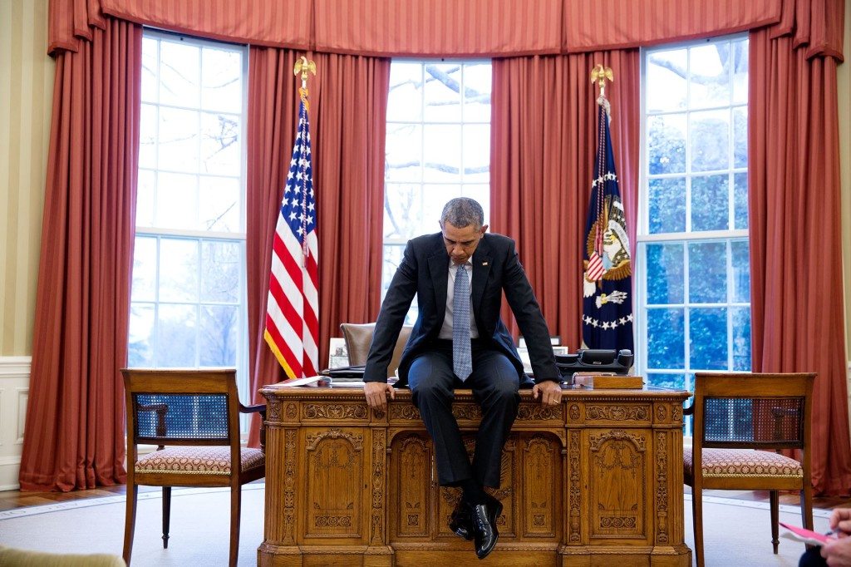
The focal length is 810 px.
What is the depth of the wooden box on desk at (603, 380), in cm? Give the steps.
Edges: (572, 380), (643, 381)
True size ≈ 29.7 cm
Size in the image = √((643 - 572)² + (381 - 380)²) = 71 px
Distance = focal length · true size / size in the image = 810 · 29.7 / 71 = 338.8 cm
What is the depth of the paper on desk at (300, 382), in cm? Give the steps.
Edges: (278, 385), (330, 377)
True size ≈ 23.6 cm
Size in the image = √((330 - 278)² + (385 - 377)²) = 53 px
Distance = focal length · true size / size in the image = 810 · 23.6 / 53 = 360.7 cm
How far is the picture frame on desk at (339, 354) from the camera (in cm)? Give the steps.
Edges: (338, 337), (338, 368)
True size ≈ 21.1 cm
Size in the image = 368 - 337 = 31 px
Distance = focal length · true size / size in the image = 810 · 21.1 / 31 = 551.3 cm
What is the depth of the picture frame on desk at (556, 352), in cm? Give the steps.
Edges: (521, 362), (567, 346)
True size ≈ 30.9 cm
Size in the image = √((567 - 521)² + (362 - 346)²) = 49 px
Distance = focal length · true size / size in the image = 810 · 30.9 / 49 = 510.8 cm
